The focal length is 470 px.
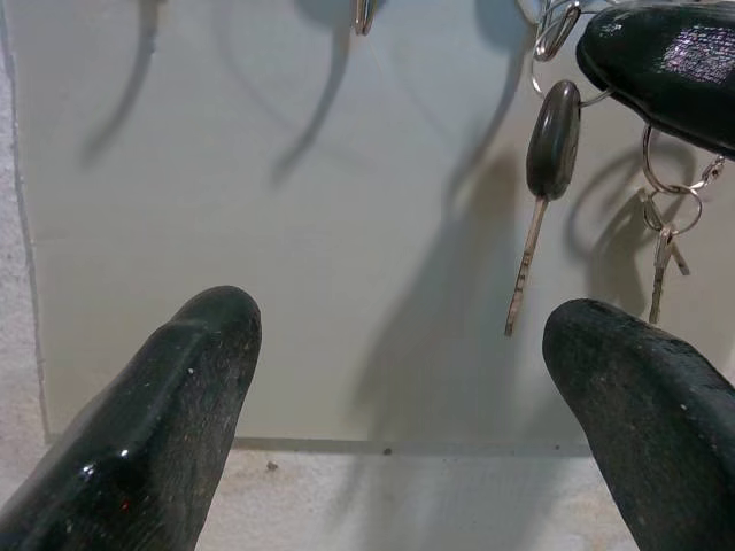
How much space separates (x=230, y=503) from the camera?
0.215 metres

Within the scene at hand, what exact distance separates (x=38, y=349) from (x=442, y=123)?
174mm

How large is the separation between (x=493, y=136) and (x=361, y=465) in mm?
154

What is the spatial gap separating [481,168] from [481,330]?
6.6cm

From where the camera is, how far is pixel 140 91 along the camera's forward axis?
0.151 meters

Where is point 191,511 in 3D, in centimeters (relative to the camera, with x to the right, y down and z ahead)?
(-2.7, 3.6, 7.0)

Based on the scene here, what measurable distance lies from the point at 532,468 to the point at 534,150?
15.9 centimetres

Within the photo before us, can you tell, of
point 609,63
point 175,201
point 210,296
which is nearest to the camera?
point 210,296

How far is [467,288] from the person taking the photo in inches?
7.33

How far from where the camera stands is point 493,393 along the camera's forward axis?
20.6cm

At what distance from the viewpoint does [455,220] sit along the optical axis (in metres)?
0.176

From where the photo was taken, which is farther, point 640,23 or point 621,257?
point 621,257

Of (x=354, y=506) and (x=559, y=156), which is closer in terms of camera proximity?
(x=559, y=156)

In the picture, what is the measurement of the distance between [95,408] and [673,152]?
19.7 cm

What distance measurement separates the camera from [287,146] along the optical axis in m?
0.161

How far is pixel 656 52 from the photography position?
0.111 metres

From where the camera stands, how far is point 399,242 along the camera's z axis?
0.177m

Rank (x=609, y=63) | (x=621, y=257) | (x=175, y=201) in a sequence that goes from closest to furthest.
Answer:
(x=609, y=63), (x=175, y=201), (x=621, y=257)

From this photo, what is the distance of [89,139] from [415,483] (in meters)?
0.197

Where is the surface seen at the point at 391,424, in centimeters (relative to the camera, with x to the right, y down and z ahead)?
(0.9, 6.7, 20.7)

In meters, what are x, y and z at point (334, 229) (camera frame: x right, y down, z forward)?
(-0.014, -0.017, 0.173)

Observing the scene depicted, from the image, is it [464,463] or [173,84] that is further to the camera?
[464,463]

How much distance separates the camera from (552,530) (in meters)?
0.243
